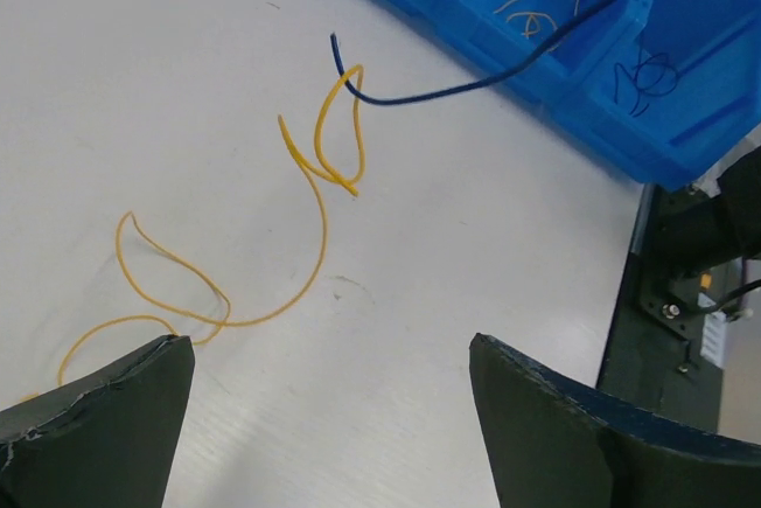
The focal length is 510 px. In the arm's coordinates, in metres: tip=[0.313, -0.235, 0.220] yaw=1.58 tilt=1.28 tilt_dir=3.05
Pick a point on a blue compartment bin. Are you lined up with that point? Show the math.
Blue compartment bin: at (490, 29)
Spot straight below the gripper: (234, 426)
Gap right in the picture ≈ 0.197 m
Gap up in the picture ≈ 0.358 m
Picture right, in the arm's axes = (cos(yaw), sin(yaw)) = (cos(1.58), sin(1.58)) = (-0.009, 1.000)
Picture up, in the arm's axes = (-sin(yaw), cos(yaw)) = (-1.000, -0.009)
Move = gap right * picture right + gap up * picture up = 0.197 * (-0.009, 1.000) + 0.358 * (-1.000, -0.009) = (-0.360, 0.194) m
Target = tip + move = (0.313, -0.235) + (-0.360, 0.194) = (-0.047, -0.041) m
Distance to move = sqrt((-0.360)^2 + 0.194^2) = 0.409 m
Lined up (within 0.02 m)? 0.409 >= 0.02, so no
